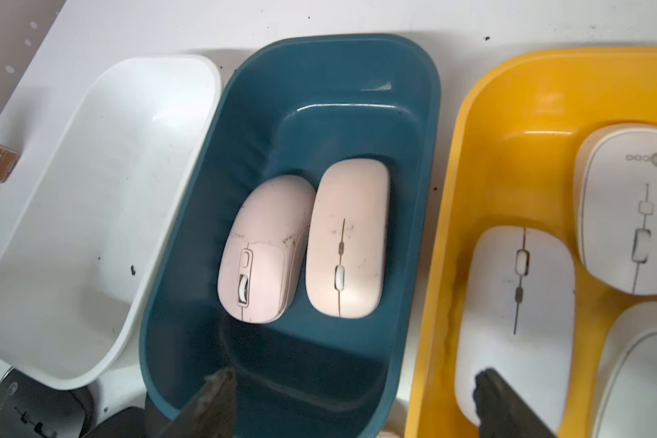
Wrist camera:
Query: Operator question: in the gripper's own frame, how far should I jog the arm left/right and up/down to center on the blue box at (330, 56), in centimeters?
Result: To center the blue box at (330, 56) on the tool axis, the gripper moves 2.1 centimetres left and 6.3 centimetres up.
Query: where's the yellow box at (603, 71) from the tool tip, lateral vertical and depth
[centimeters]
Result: Move the gripper 14.0 centimetres right, 6.2 centimetres up and 13.8 centimetres forward.
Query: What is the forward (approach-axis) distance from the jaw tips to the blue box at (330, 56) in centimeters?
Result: Around 21.0 centimetres to go.
